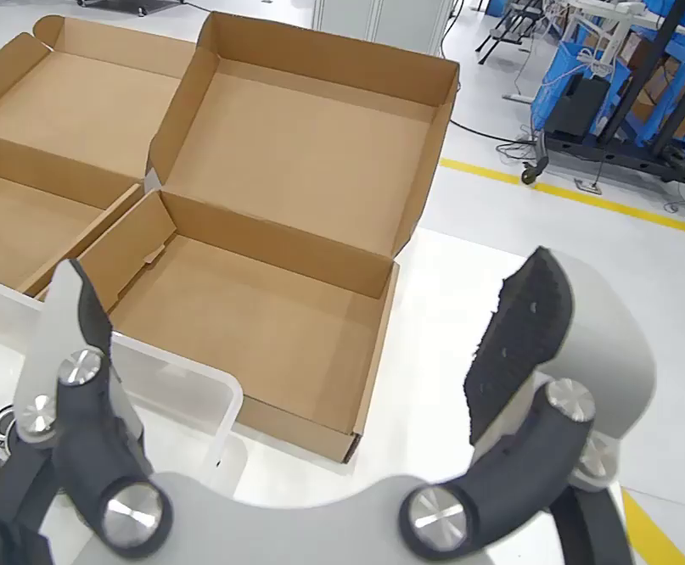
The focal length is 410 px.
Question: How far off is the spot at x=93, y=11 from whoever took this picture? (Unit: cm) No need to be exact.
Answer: 248 cm

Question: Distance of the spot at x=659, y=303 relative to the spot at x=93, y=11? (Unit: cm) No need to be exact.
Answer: 362 cm

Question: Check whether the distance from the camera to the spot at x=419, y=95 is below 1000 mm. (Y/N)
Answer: Y

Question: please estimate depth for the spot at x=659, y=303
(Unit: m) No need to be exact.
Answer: 1.40 m

